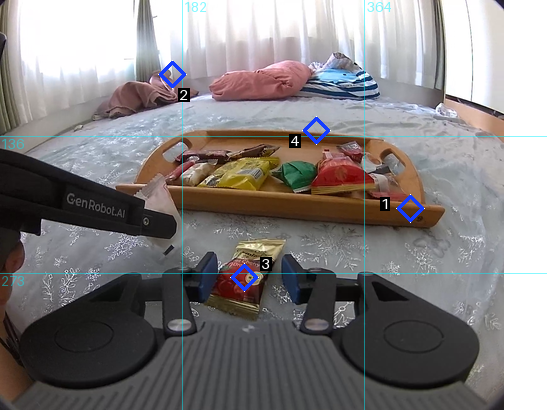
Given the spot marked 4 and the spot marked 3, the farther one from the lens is the spot marked 4.
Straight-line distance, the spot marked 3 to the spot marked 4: 46.1cm.
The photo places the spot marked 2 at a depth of 164.0cm.
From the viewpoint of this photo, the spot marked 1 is 19.1cm away.
